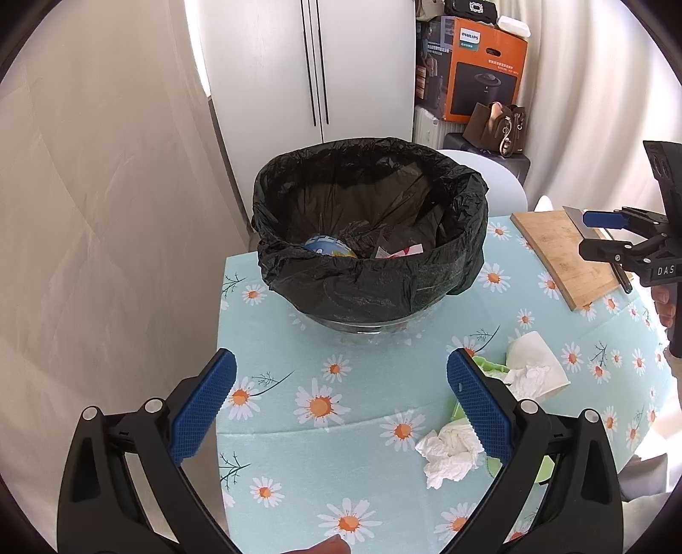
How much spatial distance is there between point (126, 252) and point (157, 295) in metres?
0.131

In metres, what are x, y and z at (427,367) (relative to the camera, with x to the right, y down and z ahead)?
(0.113, 0.116, 0.313)

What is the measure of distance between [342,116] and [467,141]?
2.015 ft

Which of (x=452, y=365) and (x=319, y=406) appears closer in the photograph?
(x=452, y=365)

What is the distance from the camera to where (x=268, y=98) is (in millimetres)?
988

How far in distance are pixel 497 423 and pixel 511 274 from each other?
0.422 meters

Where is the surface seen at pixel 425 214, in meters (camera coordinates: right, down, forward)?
(0.120, -0.089, 0.352)

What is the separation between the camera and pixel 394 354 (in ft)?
1.075

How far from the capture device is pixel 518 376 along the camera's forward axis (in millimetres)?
228

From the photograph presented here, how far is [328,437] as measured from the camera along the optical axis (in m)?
0.266

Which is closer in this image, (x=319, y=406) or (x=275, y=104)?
(x=319, y=406)

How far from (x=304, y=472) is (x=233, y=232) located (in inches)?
42.11

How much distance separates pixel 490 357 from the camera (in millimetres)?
310

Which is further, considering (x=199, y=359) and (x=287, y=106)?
(x=287, y=106)

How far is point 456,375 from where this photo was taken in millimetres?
97

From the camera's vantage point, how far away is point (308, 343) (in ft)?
1.133

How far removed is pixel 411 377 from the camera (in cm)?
30.7
